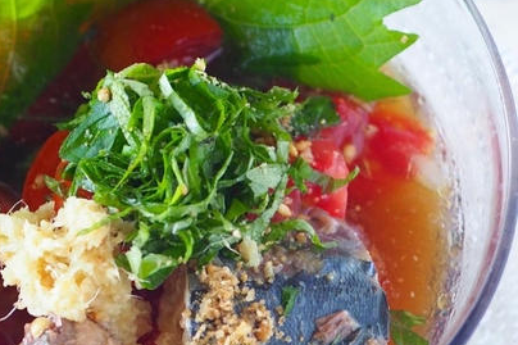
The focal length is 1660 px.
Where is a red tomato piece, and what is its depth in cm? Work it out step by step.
Pixel: (158, 33)
Edges: (96, 39), (221, 27)
Size in the image = √((221 - 96)² + (39 - 27)²) = 126 px
Physical size ≈ 2.2 cm
Depth = focal length × physical size / size in the image = 1660 × 2.2 / 126 = 29.0 cm
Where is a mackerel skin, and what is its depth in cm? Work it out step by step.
Pixel: (299, 328)
Edges: (181, 321), (381, 290)
Size in the image = √((381 - 181)² + (321 - 290)²) = 202 px
Physical size ≈ 3.1 cm
Depth = focal length × physical size / size in the image = 1660 × 3.1 / 202 = 25.5 cm
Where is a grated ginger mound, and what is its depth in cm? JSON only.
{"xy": [67, 266], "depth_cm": 25.1}
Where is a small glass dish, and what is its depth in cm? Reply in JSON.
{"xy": [426, 66], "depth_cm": 30.1}
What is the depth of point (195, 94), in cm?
26.1
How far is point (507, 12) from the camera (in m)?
0.35
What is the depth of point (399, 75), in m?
0.30
